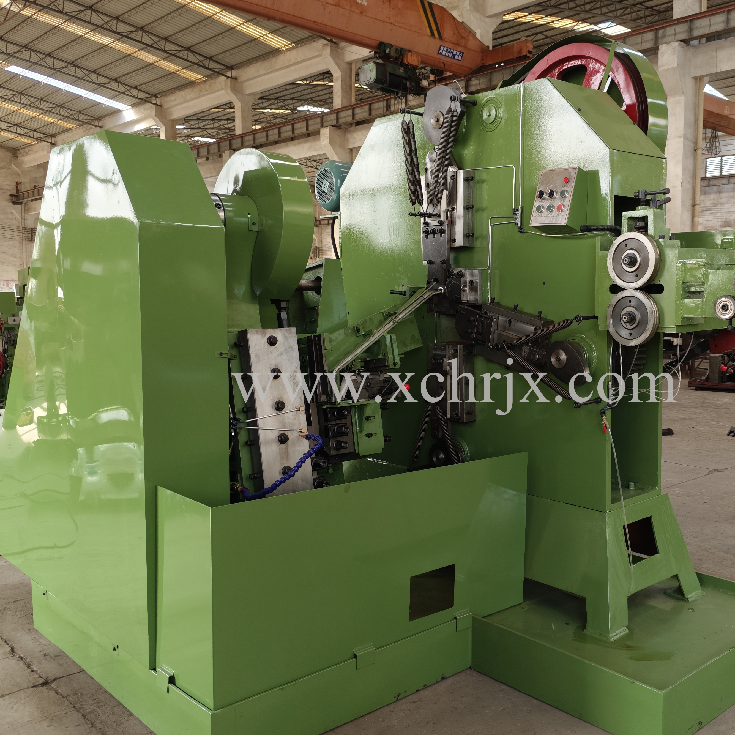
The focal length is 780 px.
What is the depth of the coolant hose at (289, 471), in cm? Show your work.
Endpoints: (244, 499), (321, 437)
Actual span ≈ 27.9 cm
Span in the image = √((321 − 244)² + (499 − 437)²) = 99 px
Distance = focal length × actual span / span in the image = 780 × 27.9 / 99 = 219.8 cm
